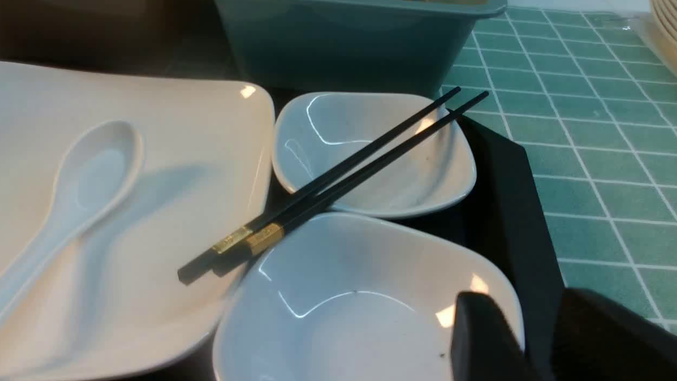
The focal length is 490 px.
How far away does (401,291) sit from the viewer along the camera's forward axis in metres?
0.265

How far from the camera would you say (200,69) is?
1.426ft

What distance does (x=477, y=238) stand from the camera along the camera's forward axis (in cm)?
29.6

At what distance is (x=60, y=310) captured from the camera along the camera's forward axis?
0.796 feet

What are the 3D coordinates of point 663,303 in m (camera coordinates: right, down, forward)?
(0.189, 0.066, 0.281)

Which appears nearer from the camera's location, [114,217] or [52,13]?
[114,217]

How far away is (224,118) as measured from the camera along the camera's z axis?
34.9 centimetres

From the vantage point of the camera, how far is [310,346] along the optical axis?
0.240 m

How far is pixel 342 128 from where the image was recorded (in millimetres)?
363

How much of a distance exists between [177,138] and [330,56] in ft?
0.437

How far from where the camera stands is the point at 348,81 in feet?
1.347

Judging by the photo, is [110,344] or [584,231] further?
[584,231]

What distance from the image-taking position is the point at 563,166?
37.2 cm

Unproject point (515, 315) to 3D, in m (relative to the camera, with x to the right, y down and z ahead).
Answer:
(0.081, 0.057, 0.222)

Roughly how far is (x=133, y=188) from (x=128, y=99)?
89mm

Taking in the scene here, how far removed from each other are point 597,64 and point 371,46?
27.3cm

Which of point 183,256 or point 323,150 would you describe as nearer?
point 183,256

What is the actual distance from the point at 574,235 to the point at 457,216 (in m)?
0.079

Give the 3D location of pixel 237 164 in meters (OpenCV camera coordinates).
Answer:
(-0.067, -0.017, 0.327)

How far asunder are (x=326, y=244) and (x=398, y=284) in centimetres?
4.5
